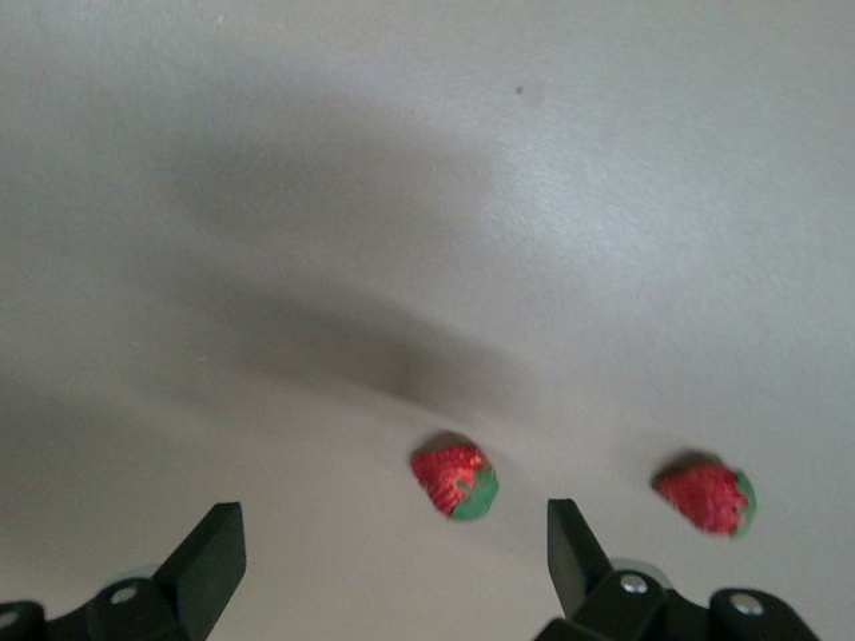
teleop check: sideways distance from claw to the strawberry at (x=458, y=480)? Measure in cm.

right: 2.3

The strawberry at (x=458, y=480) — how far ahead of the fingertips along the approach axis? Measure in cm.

5.4

